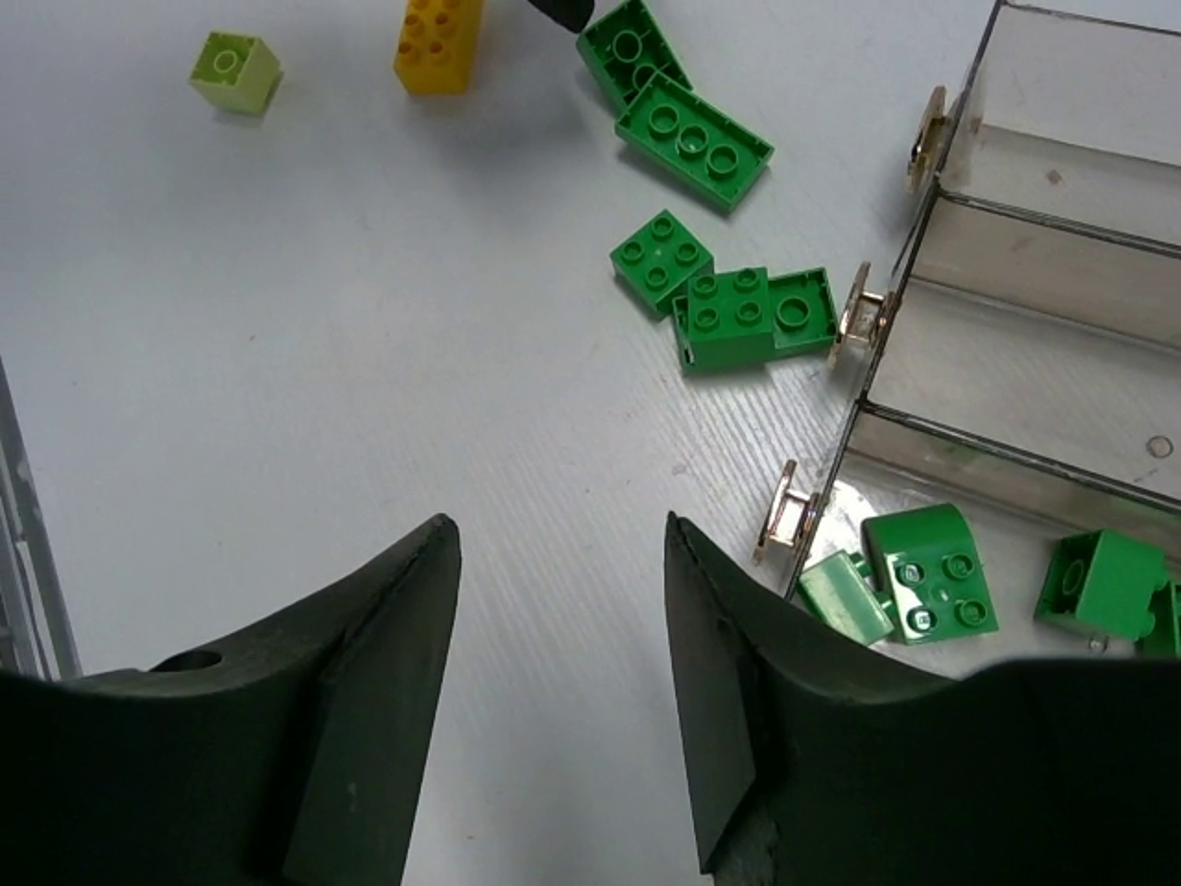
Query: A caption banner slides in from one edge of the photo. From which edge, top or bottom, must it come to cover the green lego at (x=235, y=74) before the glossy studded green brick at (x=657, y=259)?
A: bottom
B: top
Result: B
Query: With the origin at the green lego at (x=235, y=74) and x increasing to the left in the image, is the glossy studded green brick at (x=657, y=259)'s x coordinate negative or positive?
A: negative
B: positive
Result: A
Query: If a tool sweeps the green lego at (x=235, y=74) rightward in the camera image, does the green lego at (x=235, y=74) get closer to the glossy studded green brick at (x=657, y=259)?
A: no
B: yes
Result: B
